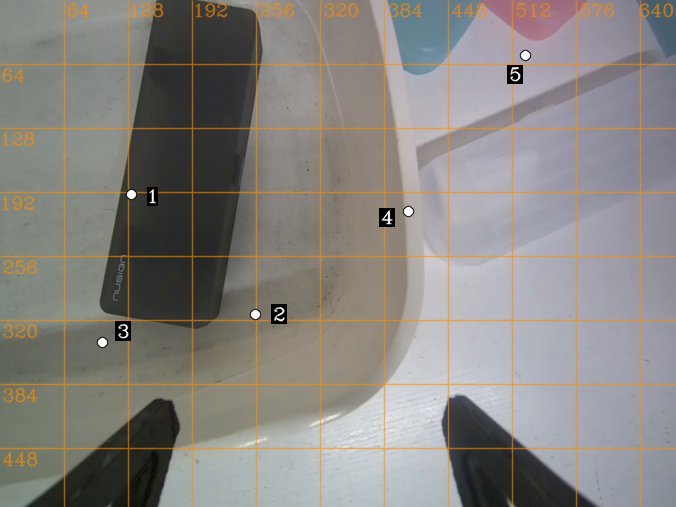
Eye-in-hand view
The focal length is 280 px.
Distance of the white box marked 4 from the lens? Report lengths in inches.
about 5.1 inches
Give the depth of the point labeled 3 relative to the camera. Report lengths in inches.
about 7.3 inches
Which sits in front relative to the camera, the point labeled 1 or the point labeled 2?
the point labeled 1
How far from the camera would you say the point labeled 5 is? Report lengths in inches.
about 8.8 inches
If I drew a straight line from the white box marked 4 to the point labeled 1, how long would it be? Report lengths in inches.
about 6.4 inches
